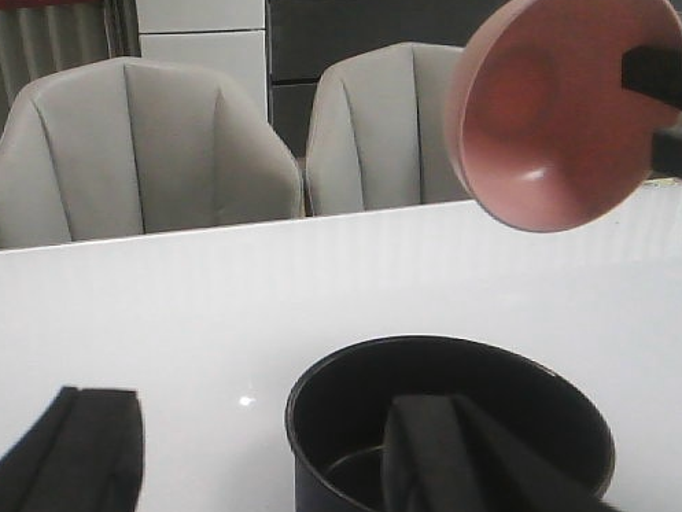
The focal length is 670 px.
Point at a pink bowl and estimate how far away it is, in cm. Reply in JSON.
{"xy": [549, 105], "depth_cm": 39.8}
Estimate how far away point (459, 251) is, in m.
0.774
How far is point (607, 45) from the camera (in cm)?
37.8
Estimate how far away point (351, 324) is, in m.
0.635
